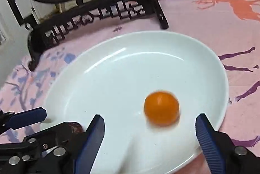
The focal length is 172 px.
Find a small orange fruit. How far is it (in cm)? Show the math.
Location: (161, 108)
Edges: (143, 109), (179, 109)
Apparent size = 179 - 143 = 36 px
Actual size ≈ 3.8 cm
Depth = focal length × actual size / apparent size = 172 × 3.8 / 36 = 18.2 cm
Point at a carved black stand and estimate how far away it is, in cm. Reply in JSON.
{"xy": [98, 14], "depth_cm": 41.7}
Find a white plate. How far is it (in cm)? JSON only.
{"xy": [112, 81], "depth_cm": 26.9}
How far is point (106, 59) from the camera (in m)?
0.303
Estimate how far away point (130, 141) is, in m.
0.183
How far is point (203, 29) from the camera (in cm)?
33.4
